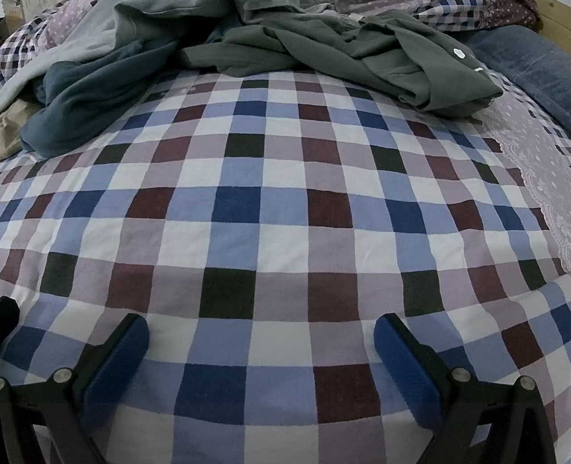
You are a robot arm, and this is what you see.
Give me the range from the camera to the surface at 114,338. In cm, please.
7.8 cm
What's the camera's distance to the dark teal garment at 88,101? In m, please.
0.172 m
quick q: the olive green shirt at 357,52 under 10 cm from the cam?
nope
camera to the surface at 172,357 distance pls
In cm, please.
9.2 cm
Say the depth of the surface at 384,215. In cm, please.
15.1 cm
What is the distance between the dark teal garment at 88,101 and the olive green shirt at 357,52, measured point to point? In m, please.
0.253 m
